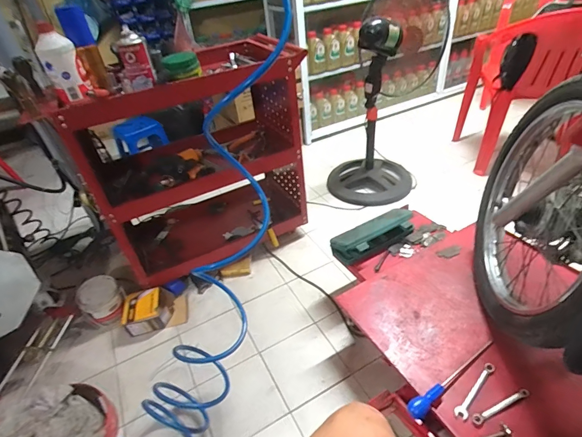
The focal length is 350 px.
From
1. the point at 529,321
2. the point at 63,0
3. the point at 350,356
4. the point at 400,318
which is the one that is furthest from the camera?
the point at 63,0

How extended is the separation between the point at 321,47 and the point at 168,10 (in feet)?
3.706

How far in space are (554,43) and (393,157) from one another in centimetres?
76.9

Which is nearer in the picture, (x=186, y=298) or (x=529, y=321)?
(x=529, y=321)

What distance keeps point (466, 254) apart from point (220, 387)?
0.799 m

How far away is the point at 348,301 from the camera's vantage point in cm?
94.2

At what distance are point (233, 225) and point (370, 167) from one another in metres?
0.686

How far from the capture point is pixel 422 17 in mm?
1851

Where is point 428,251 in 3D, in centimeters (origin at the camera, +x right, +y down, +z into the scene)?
(42.4, 10.1, 106.4)

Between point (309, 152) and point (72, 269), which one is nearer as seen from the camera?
point (72, 269)

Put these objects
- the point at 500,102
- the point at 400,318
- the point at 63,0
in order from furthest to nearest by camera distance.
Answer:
the point at 63,0, the point at 500,102, the point at 400,318

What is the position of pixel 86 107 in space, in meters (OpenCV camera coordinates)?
(-0.488, -0.265, 0.823)

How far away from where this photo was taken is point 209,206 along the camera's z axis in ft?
4.863

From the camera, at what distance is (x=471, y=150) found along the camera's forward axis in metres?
1.761

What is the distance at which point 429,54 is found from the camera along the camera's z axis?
2.076m

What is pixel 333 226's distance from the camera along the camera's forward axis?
1451 mm

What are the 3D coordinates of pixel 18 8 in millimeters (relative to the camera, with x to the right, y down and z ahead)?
(-1161, -897, 1474)

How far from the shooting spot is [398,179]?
63.21 inches

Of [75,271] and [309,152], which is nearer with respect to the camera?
[75,271]

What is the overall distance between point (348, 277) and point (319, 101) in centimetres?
110.5

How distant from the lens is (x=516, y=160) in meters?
0.883

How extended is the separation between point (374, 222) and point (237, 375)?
60.9cm

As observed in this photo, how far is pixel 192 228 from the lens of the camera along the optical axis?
1.449 m
